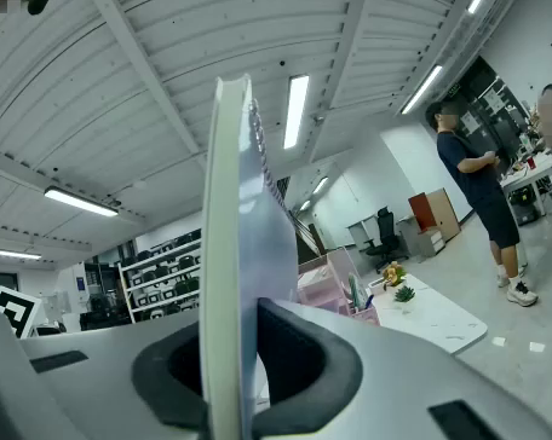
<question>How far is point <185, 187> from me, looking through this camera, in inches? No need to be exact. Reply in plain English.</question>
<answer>The camera sees point <185, 187> at a depth of 126 inches.</answer>
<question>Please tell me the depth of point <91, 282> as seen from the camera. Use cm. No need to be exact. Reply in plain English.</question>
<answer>The camera sees point <91, 282> at a depth of 468 centimetres.</answer>
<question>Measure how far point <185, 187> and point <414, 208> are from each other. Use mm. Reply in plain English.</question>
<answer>Point <185, 187> and point <414, 208> sit about 4326 millimetres from each other.</answer>
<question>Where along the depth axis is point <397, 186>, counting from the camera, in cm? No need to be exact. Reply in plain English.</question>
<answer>The distance from the camera to point <397, 186> is 332 centimetres.</answer>
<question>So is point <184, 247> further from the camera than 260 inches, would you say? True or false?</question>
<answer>false</answer>
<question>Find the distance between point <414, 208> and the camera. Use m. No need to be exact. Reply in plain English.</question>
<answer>Relative to the camera, point <414, 208> sits at a depth of 3.04 metres.</answer>
